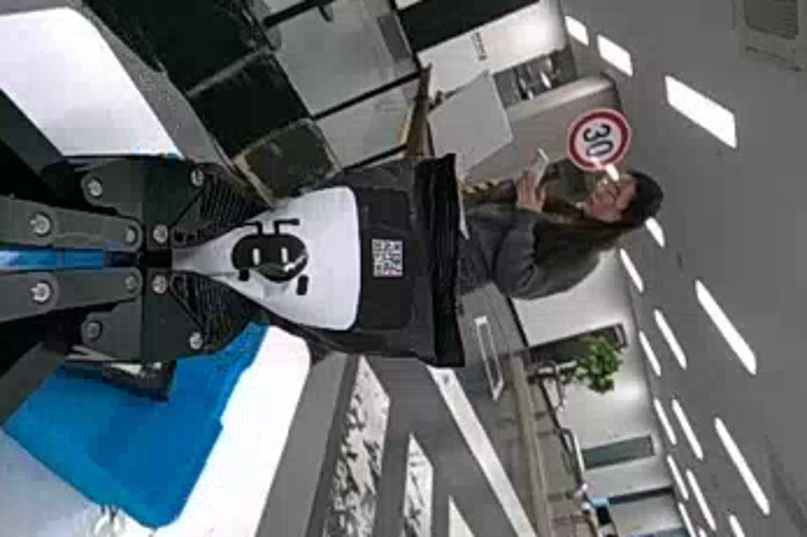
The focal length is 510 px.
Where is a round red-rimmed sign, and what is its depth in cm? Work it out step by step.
Location: (598, 138)
Opposite edges: (568, 140), (629, 140)
Span in the image = 629 - 568 = 61 px
True span: about 42.5 cm
Distance from the camera = focal length * true span / span in the image = 510 * 42.5 / 61 = 355.3 cm
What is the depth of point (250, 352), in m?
0.593
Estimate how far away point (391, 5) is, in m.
7.052
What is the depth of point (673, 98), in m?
4.399
